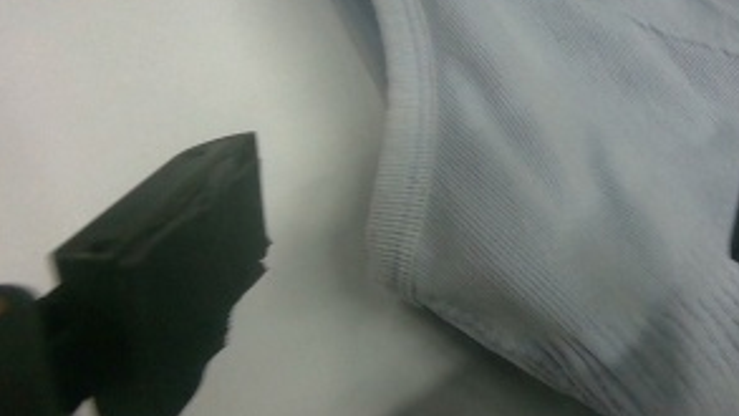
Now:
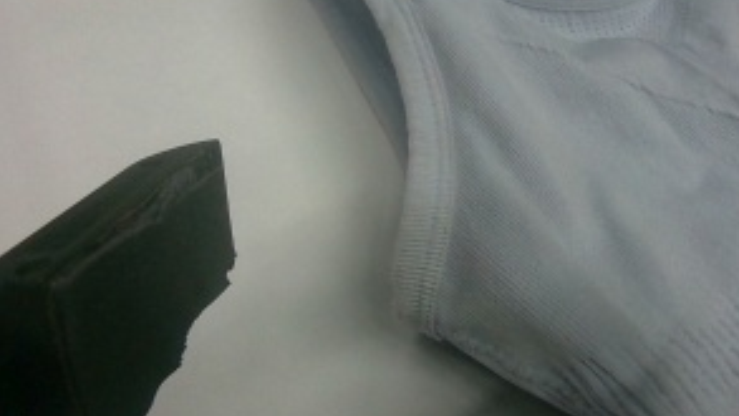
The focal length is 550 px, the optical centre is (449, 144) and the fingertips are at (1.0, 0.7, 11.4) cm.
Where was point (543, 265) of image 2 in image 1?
[526, 232]
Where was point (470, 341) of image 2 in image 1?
[449, 310]
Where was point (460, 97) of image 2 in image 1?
[444, 41]
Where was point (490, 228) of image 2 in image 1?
[471, 189]
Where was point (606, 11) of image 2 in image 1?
out of view
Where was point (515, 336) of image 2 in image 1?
[495, 308]
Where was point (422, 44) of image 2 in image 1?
out of view
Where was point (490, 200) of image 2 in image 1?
[472, 158]
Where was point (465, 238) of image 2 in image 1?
[444, 200]
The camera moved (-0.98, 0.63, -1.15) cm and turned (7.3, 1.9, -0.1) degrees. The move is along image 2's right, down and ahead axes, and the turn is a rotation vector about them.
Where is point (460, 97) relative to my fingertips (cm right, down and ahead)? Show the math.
Match in image 1: (444, 41)
Lens distortion: small
Corrected for the turn = (444, 41) rotated by (-7.3, -1.9, 0.1) degrees = (426, 112)
Disparity in x = 426 − 460 = -34 px
Pixels from centre = 426 − 449 = -23 px
Depth = (focal length × move right − pixels from centre × move ahead) ÷ disparity = (550 × (-0.98) − (-23) × (-1.15)) ÷ (-34) = (-539 − 26.45) ÷ (-34) = -565.45 ÷ (-34) = 16.6 cm
Right of the camera = (x − centre x) × depth ÷ focal length = (460 − 449) × 16.6 ÷ 550 = 0.3 cm
Down from the camera = (y − centre y) × depth ÷ focal length = (97 − 144) × 16.6 ÷ 550 = -1.4 cm
Offset = (right, down, depth) − fingertips = (0.3, -1.4, 16.6) − (1.0, 0.7, 11.4) = (-0.7, -2.1, 5.2) cm
Between the fingers? no
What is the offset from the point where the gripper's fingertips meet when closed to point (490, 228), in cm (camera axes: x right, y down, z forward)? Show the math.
Match in image 1: (471, 189)
Lens distortion: small
Corrected for the turn = (471, 189) rotated by (-7.3, -1.9, 0.1) degrees = (453, 261)
Disparity in x = 453 − 490 = -37 px
Pixels from centre = 453 − 449 = 4 px
Depth = (focal length × move right − pixels from centre × move ahead) ÷ disparity = (550 × (-0.98) − 4 × (-1.15)) ÷ (-37) = (-539 − (-4.6)) ÷ (-37) = -534.4 ÷ (-37) = 14.4 cm
Right of the camera = (x − centre x) × depth ÷ focal length = (490 − 449) × 14.4 ÷ 550 = 1.1 cm
Down from the camera = (y − centre y) × depth ÷ focal length = (228 − 144) × 14.4 ÷ 550 = 2.2 cm
Offset = (right, down, depth) − fingertips = (1.1, 2.2, 14.4) − (1.0, 0.7, 11.4) = (0.1, 1.5, 3.0) cm
Between the fingers? no
